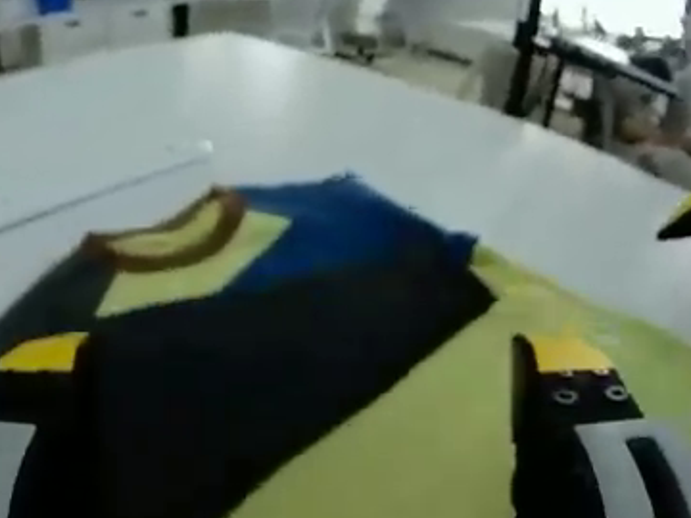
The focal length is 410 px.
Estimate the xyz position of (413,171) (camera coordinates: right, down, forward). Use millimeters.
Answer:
(73, -90, 423)

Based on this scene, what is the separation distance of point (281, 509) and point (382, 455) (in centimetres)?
5.6

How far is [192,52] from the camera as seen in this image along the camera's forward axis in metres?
0.749

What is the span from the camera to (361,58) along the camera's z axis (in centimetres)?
335.2

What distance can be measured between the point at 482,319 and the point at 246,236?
180 millimetres

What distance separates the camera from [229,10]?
2606mm

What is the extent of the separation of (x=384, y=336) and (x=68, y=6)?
2349 mm

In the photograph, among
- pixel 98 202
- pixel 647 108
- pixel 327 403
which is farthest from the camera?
pixel 647 108

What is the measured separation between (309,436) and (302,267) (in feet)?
0.411

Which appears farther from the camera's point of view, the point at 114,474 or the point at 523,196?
the point at 523,196

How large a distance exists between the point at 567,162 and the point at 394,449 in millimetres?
474

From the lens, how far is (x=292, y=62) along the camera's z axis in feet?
2.420

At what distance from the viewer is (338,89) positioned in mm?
626

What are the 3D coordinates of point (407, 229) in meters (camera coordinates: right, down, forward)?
(0.050, -0.023, 0.325)

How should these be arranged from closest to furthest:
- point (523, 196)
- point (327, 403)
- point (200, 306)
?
1. point (327, 403)
2. point (200, 306)
3. point (523, 196)

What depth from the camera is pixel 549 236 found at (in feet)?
1.158

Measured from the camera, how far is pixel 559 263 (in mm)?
323

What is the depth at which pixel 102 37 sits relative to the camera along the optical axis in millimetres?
1640

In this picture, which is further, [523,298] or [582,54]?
[582,54]

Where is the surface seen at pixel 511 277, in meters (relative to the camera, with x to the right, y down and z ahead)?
(0.128, 0.018, 0.299)

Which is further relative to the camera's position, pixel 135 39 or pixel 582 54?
pixel 135 39

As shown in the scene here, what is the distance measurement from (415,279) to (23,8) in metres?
2.323

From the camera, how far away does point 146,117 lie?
46.3 cm
